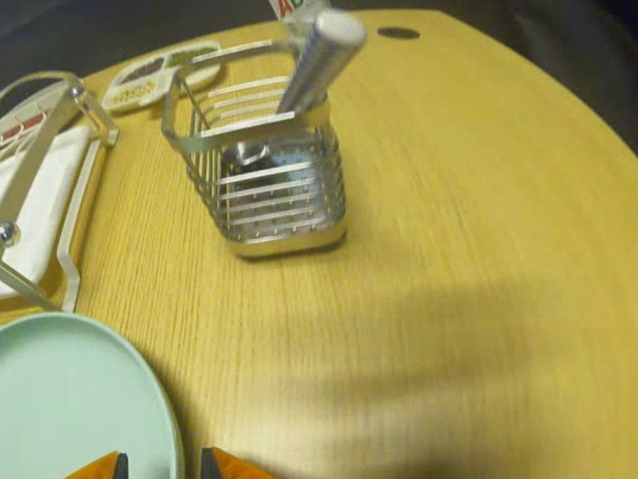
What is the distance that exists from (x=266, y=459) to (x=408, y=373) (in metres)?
0.07

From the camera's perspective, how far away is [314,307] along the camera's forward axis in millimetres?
191

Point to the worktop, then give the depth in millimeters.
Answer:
(462, 314), 179 millimeters

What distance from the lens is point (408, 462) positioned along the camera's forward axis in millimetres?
132

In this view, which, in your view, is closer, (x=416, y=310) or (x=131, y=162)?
(x=416, y=310)

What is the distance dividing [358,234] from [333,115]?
0.495 ft

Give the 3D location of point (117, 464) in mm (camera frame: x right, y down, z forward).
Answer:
(-63, 88, 98)

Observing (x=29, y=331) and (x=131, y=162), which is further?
(x=131, y=162)

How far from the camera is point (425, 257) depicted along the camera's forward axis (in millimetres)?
205

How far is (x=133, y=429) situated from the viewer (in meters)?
0.15

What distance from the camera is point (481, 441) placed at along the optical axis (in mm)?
134

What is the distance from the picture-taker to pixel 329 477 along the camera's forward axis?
0.13 m

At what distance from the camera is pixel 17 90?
0.57 meters

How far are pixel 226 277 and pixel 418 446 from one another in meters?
0.14

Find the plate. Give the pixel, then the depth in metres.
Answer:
(35,420), 0.151 metres

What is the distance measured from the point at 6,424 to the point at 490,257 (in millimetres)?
302

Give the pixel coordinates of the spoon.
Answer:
[323, 58]

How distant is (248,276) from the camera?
0.21 metres

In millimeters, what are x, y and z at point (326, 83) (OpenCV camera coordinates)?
(8, -64, 132)

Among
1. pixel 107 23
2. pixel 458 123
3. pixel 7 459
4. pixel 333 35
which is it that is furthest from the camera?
pixel 107 23

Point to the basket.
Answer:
(265, 177)
